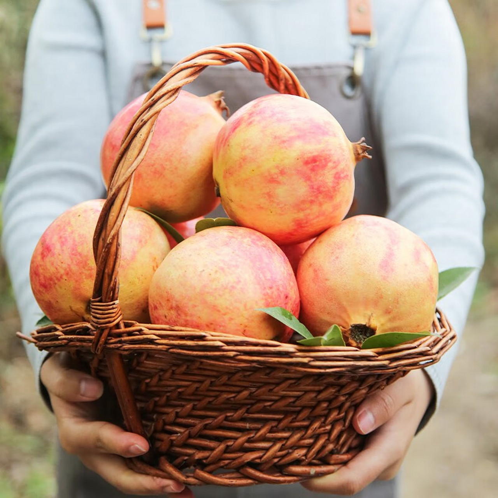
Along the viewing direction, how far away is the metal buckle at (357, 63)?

The depth is 84.7 cm.

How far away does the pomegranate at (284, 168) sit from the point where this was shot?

The pomegranate at (284, 168) sits about 57.7 cm away.

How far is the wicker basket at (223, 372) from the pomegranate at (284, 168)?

Looks like 13.0 cm.

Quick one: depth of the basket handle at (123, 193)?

Maybe 53.6 cm.

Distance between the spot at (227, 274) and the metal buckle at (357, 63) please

approx 36.2 cm

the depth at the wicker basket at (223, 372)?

About 54.7 cm from the camera.

